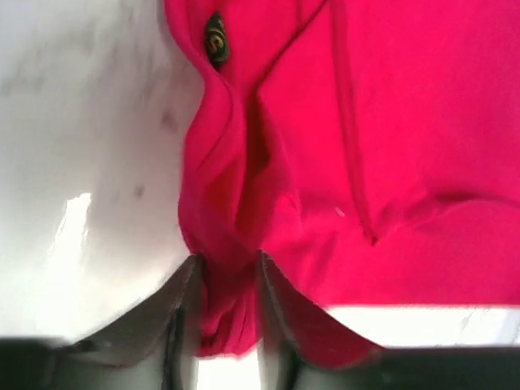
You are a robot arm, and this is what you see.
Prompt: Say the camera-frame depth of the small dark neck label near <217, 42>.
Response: about 18.6 centimetres

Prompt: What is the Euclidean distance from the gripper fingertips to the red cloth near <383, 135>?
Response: about 16.7 centimetres

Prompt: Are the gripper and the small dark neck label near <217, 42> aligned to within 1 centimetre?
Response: no

